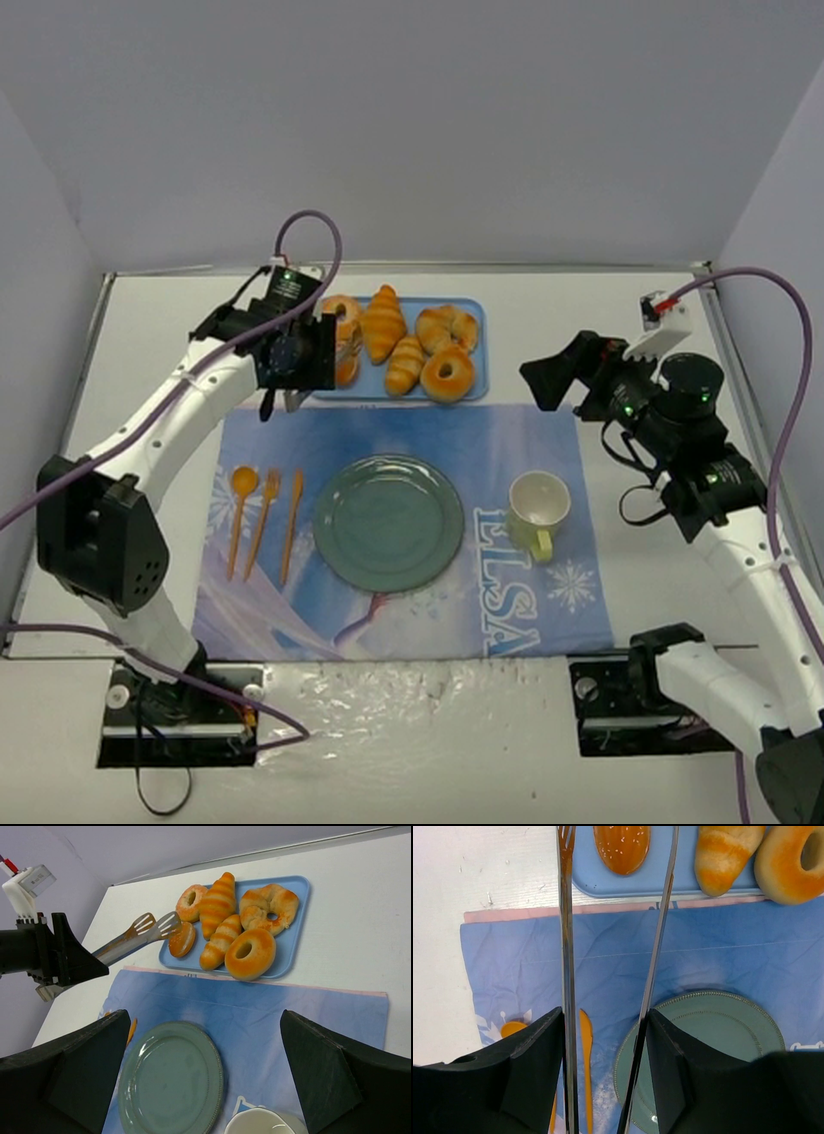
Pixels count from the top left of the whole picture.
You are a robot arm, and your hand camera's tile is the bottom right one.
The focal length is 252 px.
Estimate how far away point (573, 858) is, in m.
0.264
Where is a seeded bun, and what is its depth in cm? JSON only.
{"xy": [620, 845], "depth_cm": 22.8}
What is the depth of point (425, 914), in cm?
27.4
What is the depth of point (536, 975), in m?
0.294
